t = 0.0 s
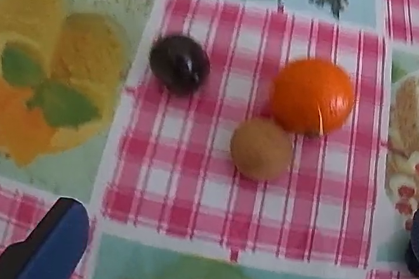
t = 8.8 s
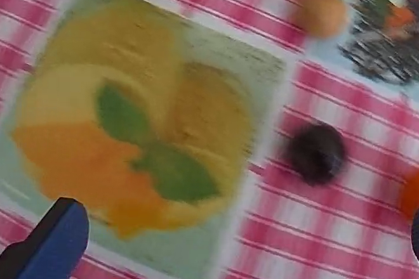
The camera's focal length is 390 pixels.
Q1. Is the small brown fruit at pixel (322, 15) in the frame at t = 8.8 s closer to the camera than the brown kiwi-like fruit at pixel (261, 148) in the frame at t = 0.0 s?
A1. no

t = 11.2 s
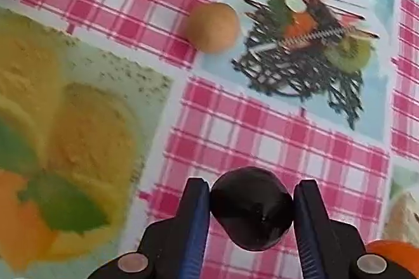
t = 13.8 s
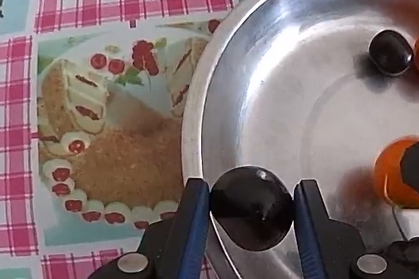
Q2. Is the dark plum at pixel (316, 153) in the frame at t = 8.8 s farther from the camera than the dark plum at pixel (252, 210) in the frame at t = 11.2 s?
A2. yes

